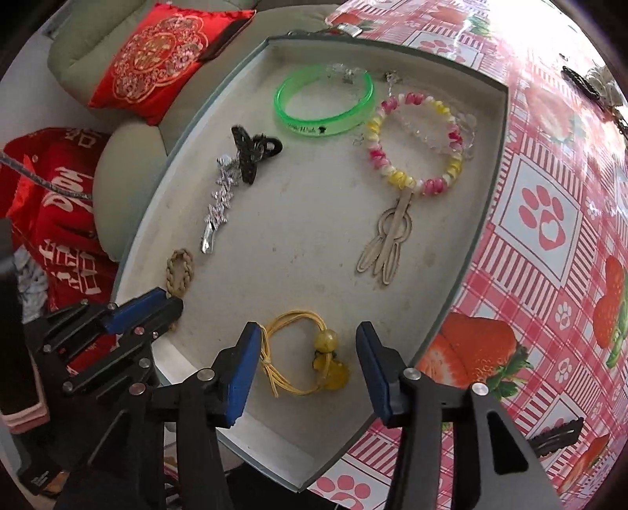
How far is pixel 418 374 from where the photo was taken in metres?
0.075

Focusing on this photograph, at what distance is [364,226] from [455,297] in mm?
66

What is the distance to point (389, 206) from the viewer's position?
5.16 inches

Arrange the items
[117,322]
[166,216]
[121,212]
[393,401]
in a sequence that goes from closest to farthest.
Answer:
1. [393,401]
2. [117,322]
3. [166,216]
4. [121,212]

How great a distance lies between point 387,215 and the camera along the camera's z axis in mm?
131

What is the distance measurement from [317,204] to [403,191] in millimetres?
53

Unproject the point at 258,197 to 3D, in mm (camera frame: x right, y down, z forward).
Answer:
(-34, -48, 159)

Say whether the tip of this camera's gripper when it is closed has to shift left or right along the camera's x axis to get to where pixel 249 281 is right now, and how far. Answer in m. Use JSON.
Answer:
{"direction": "left", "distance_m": 0.039}

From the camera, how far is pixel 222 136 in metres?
0.179

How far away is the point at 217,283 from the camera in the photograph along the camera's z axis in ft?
0.533

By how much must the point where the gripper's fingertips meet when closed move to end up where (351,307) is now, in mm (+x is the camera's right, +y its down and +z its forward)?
(23, -14, 4)

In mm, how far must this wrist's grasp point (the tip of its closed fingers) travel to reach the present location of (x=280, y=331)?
24

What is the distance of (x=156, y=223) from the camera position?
6.86 inches

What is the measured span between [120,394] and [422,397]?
13.6 cm

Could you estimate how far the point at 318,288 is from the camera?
14.0 cm

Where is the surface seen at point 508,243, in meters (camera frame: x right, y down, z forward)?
(0.123, -0.015, 0.109)

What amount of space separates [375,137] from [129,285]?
8.98 inches

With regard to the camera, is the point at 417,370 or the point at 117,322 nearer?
the point at 417,370

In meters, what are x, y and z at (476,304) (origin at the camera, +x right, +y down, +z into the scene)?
(0.098, 0.022, 0.114)

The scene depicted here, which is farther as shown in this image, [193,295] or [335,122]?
[193,295]

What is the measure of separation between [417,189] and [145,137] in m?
0.597

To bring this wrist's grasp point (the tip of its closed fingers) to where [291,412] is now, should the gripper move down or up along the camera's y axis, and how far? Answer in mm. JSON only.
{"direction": "down", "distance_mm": 59}

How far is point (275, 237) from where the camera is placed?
0.496ft

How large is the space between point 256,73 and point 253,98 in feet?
0.093

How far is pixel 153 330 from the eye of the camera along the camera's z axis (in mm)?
131

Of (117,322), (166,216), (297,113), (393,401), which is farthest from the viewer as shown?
(166,216)

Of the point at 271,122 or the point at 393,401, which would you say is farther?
the point at 271,122
